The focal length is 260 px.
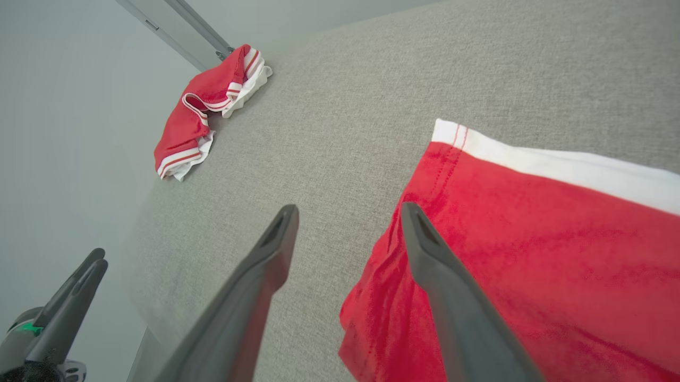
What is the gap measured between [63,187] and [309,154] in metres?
0.71

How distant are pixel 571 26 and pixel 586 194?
0.14 m

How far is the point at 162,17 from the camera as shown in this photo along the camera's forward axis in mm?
721

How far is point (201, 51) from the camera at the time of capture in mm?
811

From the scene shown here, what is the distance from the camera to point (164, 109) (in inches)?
29.55

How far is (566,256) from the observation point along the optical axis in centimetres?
12.8

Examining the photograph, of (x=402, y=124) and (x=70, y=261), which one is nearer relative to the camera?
(x=402, y=124)

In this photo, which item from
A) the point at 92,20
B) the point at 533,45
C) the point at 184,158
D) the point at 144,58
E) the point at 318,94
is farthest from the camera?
the point at 144,58

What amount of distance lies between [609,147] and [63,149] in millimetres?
922

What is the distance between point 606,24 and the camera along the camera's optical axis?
0.17 meters

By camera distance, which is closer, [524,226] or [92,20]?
[524,226]

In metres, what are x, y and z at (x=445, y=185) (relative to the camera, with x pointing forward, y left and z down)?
(0.170, -0.069, -0.003)

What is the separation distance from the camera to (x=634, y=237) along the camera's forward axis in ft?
0.39

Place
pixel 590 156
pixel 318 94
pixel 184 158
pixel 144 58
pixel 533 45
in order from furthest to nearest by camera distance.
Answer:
pixel 144 58
pixel 184 158
pixel 318 94
pixel 533 45
pixel 590 156

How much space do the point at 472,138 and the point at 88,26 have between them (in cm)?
89.8

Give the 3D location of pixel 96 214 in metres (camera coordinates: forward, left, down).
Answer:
(0.648, 0.619, 0.062)

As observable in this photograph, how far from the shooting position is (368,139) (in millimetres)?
225

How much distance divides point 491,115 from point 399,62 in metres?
0.11

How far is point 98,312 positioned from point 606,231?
96.6 centimetres

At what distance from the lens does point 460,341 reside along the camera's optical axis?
6.1 cm

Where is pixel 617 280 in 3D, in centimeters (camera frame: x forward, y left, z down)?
(11.5, -12.8, 4.1)

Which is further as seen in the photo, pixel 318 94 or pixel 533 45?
pixel 318 94

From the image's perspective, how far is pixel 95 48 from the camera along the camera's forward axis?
61.8cm
